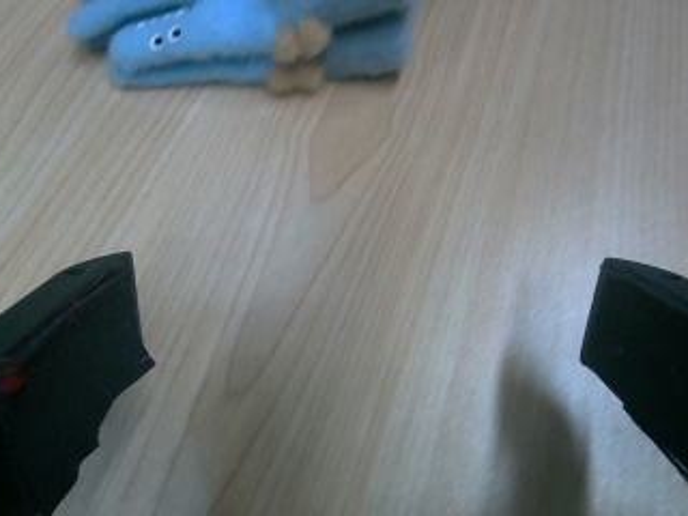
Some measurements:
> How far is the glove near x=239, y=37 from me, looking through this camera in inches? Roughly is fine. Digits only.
6
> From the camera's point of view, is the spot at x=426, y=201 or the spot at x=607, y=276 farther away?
spot at x=426, y=201
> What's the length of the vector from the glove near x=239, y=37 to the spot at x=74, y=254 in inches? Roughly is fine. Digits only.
3
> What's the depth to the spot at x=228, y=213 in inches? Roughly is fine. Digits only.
5
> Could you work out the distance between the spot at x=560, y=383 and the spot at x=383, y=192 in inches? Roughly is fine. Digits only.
3
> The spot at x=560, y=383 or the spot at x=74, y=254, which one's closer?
spot at x=560, y=383
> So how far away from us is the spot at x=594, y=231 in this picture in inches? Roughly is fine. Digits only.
5
